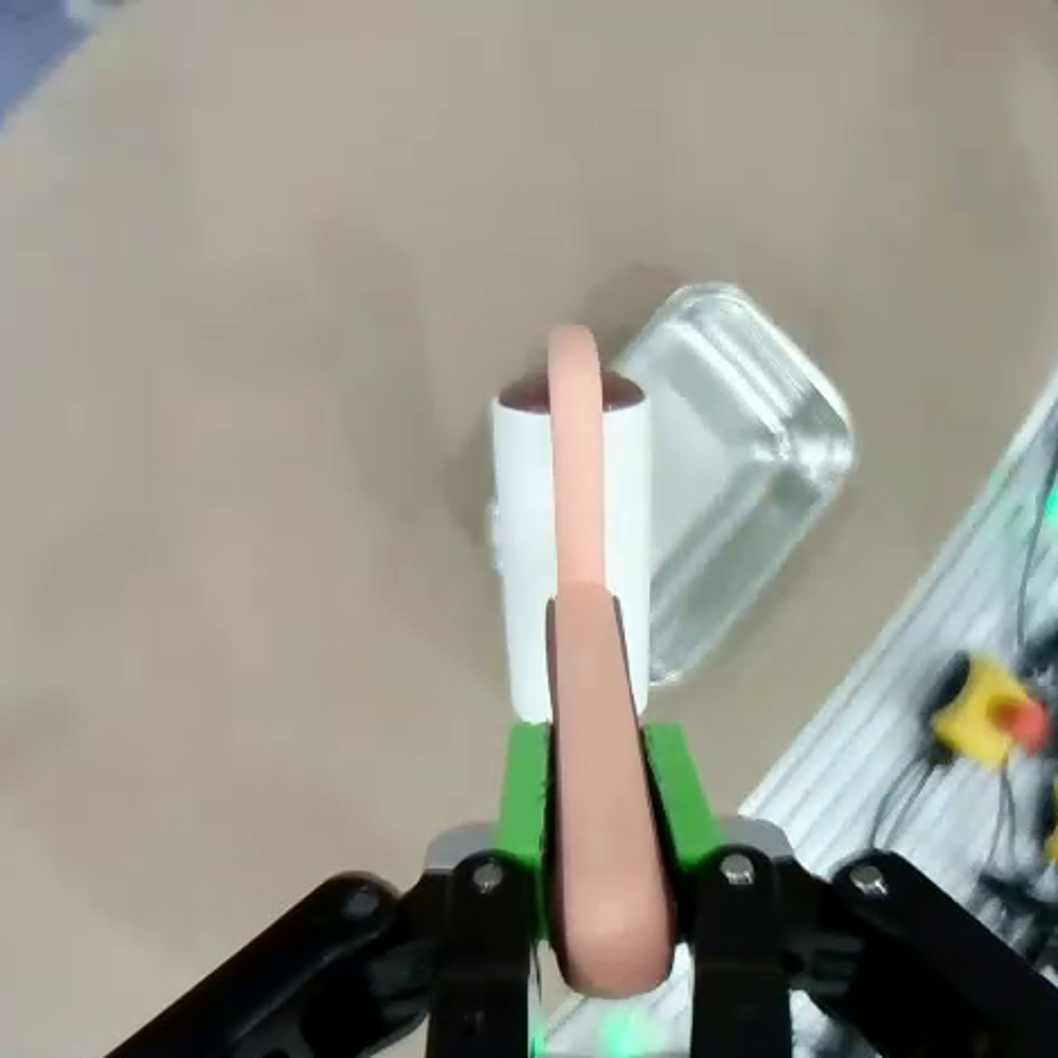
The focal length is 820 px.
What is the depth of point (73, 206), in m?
0.341
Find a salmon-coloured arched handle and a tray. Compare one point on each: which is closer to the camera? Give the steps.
Salmon-coloured arched handle: pixel (610, 892), depth ≈ 11.2 cm
Tray: pixel (752, 422), depth ≈ 45.7 cm
Comparison: 11.2 < 45.7
Closer: salmon-coloured arched handle
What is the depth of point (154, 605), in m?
0.376
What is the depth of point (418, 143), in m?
0.390
